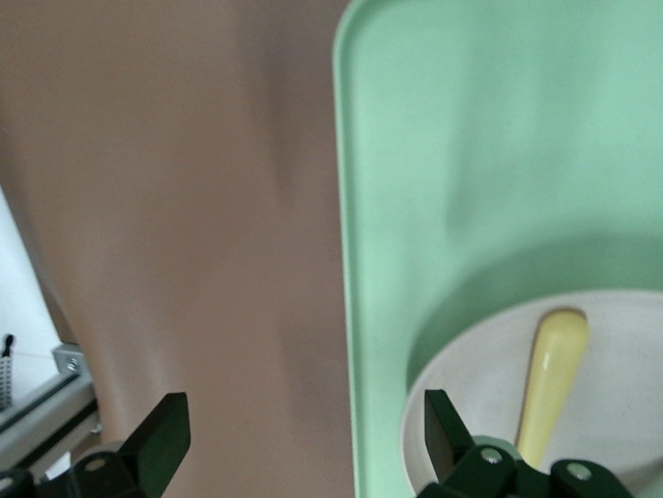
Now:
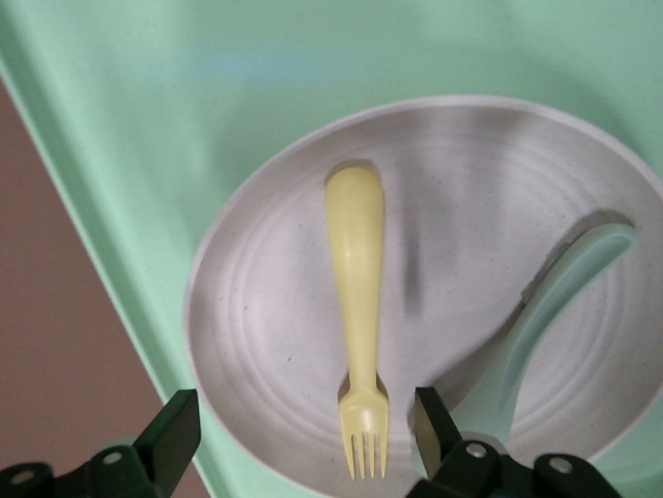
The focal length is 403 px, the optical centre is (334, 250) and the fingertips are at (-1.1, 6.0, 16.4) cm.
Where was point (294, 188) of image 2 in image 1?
[517, 314]
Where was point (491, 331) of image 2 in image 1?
[648, 460]
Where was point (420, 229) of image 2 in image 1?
[607, 366]
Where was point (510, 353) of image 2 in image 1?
out of view
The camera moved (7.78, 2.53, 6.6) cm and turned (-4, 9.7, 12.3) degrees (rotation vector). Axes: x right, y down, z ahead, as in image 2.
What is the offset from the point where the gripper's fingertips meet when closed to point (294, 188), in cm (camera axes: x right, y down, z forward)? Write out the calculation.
Same point in image 1: (517, 314)
Lens distortion: small
Without the rotation = (517, 314) rotated by (4, -9.7, -12.3) degrees = (445, 252)
Parallax in x = 445 − 294 = 151 px
Pixels from centre = 445 − 334 = 111 px
Depth = (focal length × move right − pixels from centre × move ahead) ÷ parallax = (403 × 7.78 − 111 × 6.6) ÷ 151 = (3135.34 − 732.6) ÷ 151 = 2402.74 ÷ 151 = 15.9 cm
Right of the camera = (x − centre x) × depth ÷ focal length = (294 − 334) × 15.9 ÷ 403 = -1.6 cm
Down from the camera = (y − centre y) × depth ÷ focal length = (188 − 250) × 15.9 ÷ 403 = -2.4 cm
Offset = (right, down, depth) − fingertips = (-1.6, -2.4, 15.9) − (-1.1, 6.0, 16.4) = (-0.5, -8.4, -0.5) cm
Would closing now pinch that exact spot? no
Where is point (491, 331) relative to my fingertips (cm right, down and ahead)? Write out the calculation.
Same point in image 1: (648, 460)
Lens distortion: small
Without the rotation = (648, 460) rotated by (4, -9.7, -12.3) degrees = (573, 350)
Parallax in x = 573 − 491 = 82 px
Pixels from centre = 573 − 334 = 239 px
Depth = (focal length × move right − pixels from centre × move ahead) ÷ parallax = (403 × 7.78 − 239 × 6.6) ÷ 82 = (3135.34 − 1577.4) ÷ 82 = 1557.94 ÷ 82 = 19.0 cm
Right of the camera = (x − centre x) × depth ÷ focal length = (491 − 334) × 19.0 ÷ 403 = 7.4 cm
Down from the camera = (y − centre y) × depth ÷ focal length = (331 − 250) × 19.0 ÷ 403 = 3.8 cm
Offset = (right, down, depth) − fingertips = (7.4, 3.8, 19.0) − (-1.1, 6.0, 16.4) = (8.5, -2.2, 2.6) cm
Would closing now pinch that exact spot? no
